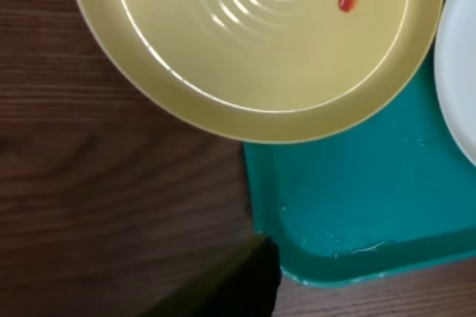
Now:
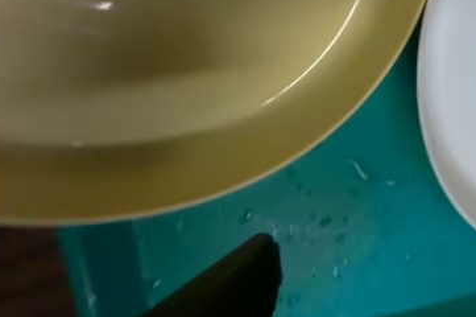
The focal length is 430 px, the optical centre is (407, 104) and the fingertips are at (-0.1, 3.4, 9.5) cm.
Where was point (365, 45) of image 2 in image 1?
[404, 56]
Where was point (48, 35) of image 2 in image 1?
[255, 58]
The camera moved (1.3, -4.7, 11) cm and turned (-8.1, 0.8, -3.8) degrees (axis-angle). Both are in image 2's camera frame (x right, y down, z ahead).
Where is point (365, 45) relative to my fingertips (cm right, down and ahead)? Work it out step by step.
In image 1: (404, 56)
Lens distortion: small
Corrected for the turn = (404, 56) rotated by (8.1, -0.8, 3.8) degrees = (403, -7)
Shift in y = -7 − 45 = -52 px
Pixels from centre = -7 − 104 = -111 px
Depth = (focal length × move down − pixels from centre × move ahead) / shift = (430 × (-4.7) − (-111) × 11) / (-52) = (-2021 − (-1221)) / (-52) = -800 / (-52) = 15.4 cm
Right of the camera = (x − centre x) × depth / focal length = (365 − 407) × 15.4 / 430 = -1.5 cm
Down from the camera = (y − centre y) × depth / focal length = (45 − 104) × 15.4 / 430 = -2.1 cm
From the fingertips = (right, down, depth) − fingertips = (-1.5, -2.1, 15.4) − (-0.1, 3.4, 9.5) = (-1.4, -5.5, 5.9) cm
Between the fingers? no
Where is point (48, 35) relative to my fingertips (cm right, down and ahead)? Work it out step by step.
In image 1: (255, 58)
Lens distortion: small
Corrected for the turn = (255, 58) rotated by (8.1, -0.8, 3.8) degrees = (249, -16)
Shift in x = 249 − 48 = 201 px
Pixels from centre = 249 − 407 = -158 px
Depth = (focal length × move right − pixels from centre × move ahead) / shift = (430 × 1.3 − (-158) × 11) / 201 = (559 − (-1738)) / 201 = 2297 / 201 = 11.4 cm
Right of the camera ≈ -9.7 cm
Down from the camera ≈ -1.9 cm
From the fingertips = (right, down, depth) − fingertips = (-9.7, -1.9, 11.4) − (-0.1, 3.4, 9.5) = (-9.6, -5.3, 1.9) cm
Between the fingers? no
